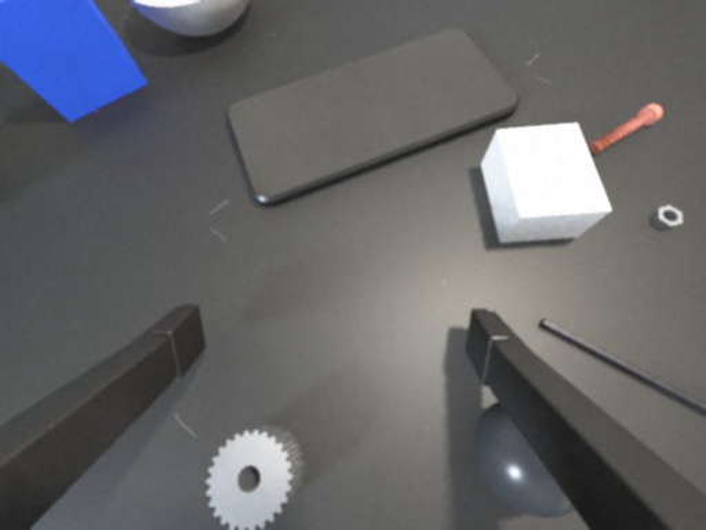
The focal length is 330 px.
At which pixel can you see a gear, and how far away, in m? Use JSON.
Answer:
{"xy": [243, 482], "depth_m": 0.113}

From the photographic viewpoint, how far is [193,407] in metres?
0.140

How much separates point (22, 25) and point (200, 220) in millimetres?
129

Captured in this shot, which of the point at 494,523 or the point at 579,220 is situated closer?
the point at 494,523

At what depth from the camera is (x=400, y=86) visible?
190 millimetres

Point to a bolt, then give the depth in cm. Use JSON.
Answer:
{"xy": [628, 129], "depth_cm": 17.0}

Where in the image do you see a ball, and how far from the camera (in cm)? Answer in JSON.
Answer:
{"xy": [516, 467], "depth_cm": 9.7}

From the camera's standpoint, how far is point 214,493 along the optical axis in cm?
10.8

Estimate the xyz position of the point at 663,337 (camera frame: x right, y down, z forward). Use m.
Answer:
(0.132, 0.031, 0.138)

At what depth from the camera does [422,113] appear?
0.181m

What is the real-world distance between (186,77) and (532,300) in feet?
0.810

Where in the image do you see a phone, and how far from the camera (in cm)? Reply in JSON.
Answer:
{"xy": [366, 115], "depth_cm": 18.3}

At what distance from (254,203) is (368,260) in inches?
2.77

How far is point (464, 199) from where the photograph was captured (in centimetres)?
16.9

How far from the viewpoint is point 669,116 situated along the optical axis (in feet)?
0.590

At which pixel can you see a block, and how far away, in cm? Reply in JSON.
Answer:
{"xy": [542, 184], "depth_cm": 13.8}

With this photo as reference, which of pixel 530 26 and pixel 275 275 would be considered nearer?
pixel 275 275

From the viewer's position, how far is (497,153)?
15.4cm

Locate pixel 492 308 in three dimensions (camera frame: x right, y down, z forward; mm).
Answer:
(63, 20, 147)

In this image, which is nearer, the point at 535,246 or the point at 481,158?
the point at 535,246

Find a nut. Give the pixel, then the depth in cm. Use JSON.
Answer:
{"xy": [669, 214], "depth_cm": 15.6}

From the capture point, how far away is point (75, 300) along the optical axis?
0.162m
